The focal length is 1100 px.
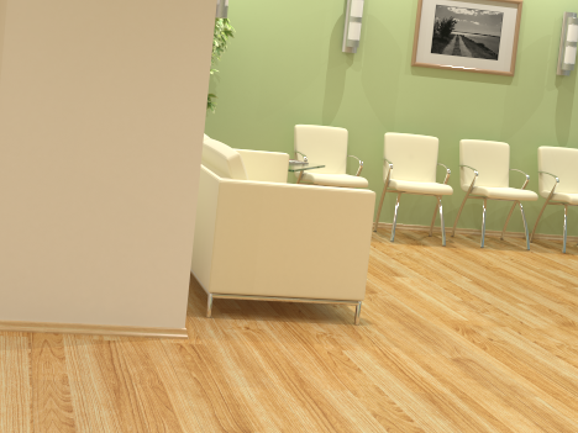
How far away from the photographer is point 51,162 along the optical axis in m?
5.11

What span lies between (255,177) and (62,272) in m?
2.79

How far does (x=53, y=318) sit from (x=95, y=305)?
207mm

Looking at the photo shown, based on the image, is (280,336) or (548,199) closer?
(280,336)

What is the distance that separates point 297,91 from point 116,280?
4.58 meters

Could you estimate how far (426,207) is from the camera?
10.0 metres

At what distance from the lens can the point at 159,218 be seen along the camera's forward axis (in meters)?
5.28

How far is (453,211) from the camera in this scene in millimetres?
10083

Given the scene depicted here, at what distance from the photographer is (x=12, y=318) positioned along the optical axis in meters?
5.19

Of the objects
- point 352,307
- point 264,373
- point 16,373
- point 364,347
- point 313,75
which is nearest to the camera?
point 16,373

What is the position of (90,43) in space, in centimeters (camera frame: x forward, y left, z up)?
(507, 93, 81)

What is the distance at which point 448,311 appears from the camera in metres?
6.69

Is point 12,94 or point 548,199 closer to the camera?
point 12,94

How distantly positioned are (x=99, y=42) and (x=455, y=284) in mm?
3480

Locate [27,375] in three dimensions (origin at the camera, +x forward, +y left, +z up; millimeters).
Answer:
(4547, 1079, -655)

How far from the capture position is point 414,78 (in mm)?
9788

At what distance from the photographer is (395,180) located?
30.2 feet

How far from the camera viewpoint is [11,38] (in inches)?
196

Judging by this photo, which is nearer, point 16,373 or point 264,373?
point 16,373

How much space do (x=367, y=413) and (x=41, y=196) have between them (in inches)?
72.0

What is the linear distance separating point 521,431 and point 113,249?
6.72ft

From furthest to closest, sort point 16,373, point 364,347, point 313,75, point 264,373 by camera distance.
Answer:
point 313,75 > point 364,347 > point 264,373 > point 16,373

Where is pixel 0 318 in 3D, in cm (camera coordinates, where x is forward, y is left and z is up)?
(517, 136, -48)
